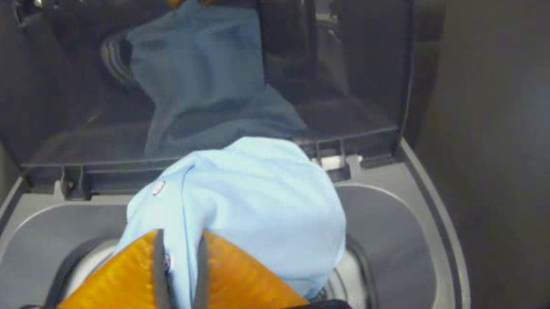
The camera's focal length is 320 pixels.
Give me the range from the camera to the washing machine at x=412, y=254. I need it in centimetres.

It's 22.0 centimetres away.

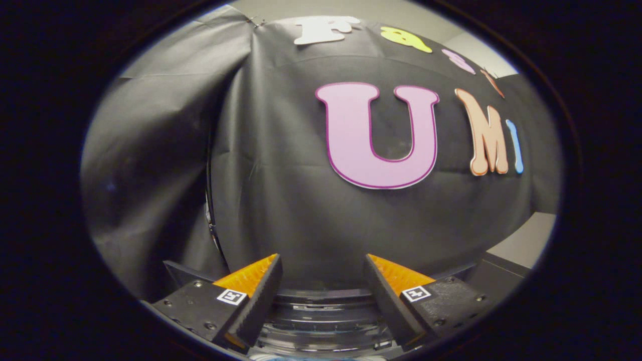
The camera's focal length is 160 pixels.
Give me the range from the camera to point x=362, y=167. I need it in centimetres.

It's 35.7 centimetres away.

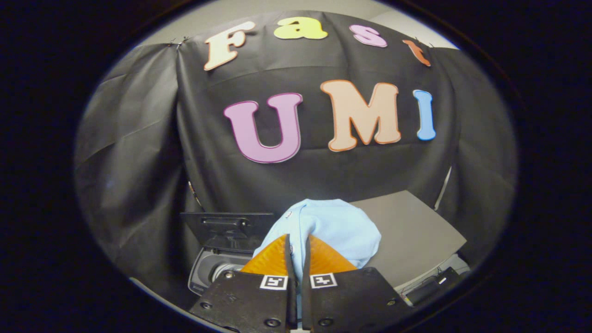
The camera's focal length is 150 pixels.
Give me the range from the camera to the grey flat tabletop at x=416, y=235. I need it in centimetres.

It's 21.7 centimetres away.

